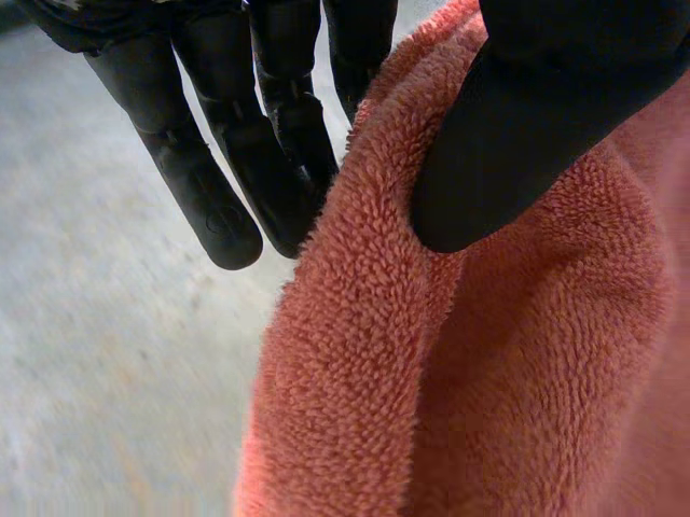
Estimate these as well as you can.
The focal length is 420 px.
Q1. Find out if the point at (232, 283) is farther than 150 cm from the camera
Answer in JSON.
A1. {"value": false}

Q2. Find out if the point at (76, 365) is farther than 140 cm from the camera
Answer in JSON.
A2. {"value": false}

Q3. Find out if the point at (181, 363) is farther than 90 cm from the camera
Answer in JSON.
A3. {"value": false}

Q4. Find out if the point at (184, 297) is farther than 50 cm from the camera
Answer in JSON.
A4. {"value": true}

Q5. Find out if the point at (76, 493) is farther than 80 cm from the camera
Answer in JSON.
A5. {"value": false}

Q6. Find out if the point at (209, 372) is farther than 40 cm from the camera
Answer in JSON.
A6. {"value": true}

